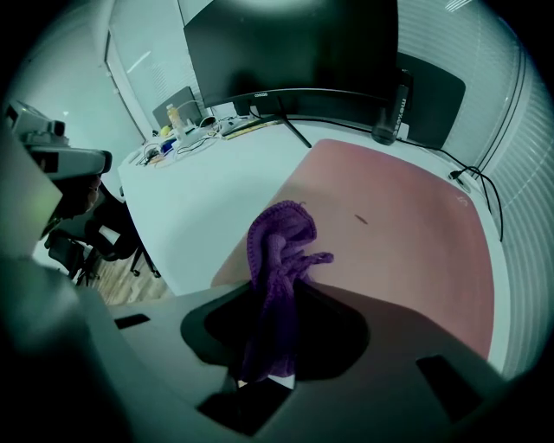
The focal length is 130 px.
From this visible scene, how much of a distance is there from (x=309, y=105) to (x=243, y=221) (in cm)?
46.6

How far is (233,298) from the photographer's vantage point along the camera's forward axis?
0.067m

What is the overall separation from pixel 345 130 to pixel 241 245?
0.435m

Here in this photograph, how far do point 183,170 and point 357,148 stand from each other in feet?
1.506

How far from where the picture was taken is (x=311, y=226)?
0.335ft

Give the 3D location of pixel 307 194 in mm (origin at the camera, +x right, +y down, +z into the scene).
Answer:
(46, -36, 193)

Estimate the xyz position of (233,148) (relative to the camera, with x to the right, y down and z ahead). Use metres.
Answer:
(-0.123, -0.196, 0.331)

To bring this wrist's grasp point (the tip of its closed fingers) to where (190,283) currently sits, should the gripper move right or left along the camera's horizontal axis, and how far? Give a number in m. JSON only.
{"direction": "left", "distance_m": 0.102}

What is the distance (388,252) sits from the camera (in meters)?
0.126

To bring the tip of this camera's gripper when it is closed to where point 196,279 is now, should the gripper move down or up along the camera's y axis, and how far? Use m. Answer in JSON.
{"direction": "down", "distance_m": 0.023}

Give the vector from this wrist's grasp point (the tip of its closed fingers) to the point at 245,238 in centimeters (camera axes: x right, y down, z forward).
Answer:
(-3.4, -2.7, 5.7)

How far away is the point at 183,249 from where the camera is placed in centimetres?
16.6

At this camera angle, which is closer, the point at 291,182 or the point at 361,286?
the point at 361,286

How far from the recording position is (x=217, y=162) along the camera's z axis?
0.980 ft

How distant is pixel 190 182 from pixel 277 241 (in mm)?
282

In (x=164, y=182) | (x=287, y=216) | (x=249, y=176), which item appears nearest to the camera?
(x=287, y=216)

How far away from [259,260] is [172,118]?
1017 mm

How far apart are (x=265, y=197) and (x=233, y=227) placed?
6.6cm

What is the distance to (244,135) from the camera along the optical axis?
37.9 cm

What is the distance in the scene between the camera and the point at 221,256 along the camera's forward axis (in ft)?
0.505

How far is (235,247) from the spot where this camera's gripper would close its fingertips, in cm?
7.2

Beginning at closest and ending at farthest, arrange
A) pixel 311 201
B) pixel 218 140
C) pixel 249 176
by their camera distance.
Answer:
pixel 311 201 → pixel 249 176 → pixel 218 140

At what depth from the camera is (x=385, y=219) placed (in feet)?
0.494

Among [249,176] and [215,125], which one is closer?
[249,176]

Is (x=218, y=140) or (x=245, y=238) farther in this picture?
(x=218, y=140)

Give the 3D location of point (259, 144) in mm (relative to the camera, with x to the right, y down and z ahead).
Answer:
(-48, -199, 322)

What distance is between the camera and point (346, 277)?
0.397 ft
